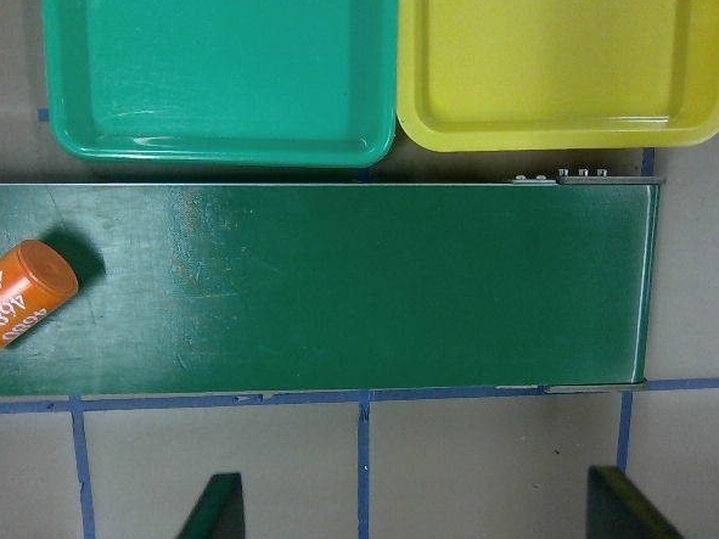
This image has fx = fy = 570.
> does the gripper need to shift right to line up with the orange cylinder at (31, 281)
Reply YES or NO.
NO
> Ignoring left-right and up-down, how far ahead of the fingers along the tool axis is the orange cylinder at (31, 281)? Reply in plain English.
Depth-wise, along the approach, the orange cylinder at (31, 281) lies in front of the fingers by 20.4 cm.
